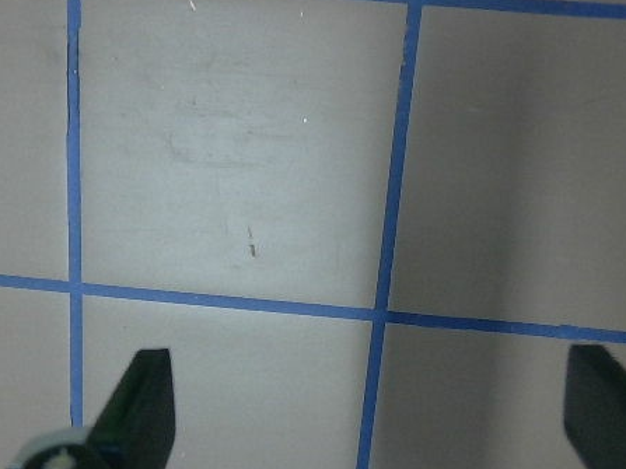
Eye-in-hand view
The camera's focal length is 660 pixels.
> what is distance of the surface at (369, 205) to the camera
47.9 centimeters
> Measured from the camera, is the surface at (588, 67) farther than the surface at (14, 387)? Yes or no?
no
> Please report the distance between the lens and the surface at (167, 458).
14.3 centimeters
